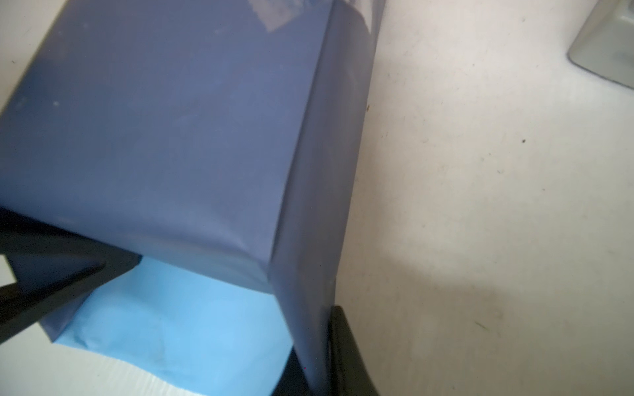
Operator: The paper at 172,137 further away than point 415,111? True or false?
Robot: false
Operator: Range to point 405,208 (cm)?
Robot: 11.6cm.
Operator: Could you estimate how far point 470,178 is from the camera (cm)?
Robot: Its depth is about 11.3cm.
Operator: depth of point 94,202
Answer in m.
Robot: It's roughly 0.063m from the lens.
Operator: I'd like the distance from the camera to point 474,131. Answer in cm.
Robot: The camera is 11.9cm from point 474,131.
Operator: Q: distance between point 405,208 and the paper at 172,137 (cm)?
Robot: I get 10.4cm.
